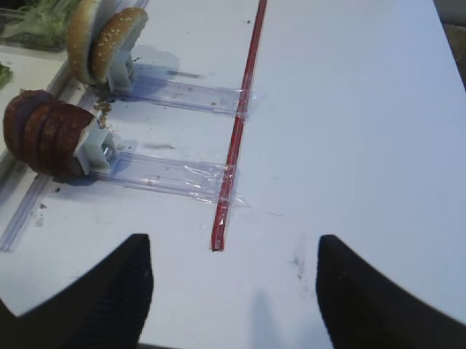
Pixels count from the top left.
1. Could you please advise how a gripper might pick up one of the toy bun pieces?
Close the jaws gently around the bun's sides so that it isn't squashed.
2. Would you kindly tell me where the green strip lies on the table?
The strip is red, not green, and runs down the middle.
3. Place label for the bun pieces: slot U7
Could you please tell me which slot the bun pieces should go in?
The bun pieces should go in slot U7.
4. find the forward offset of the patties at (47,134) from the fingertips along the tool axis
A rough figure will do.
18 cm.
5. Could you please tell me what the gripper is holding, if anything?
The gripper doesn't appear to be holding anything; only the bare table is between its dark fingers.
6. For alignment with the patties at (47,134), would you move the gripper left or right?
Left.
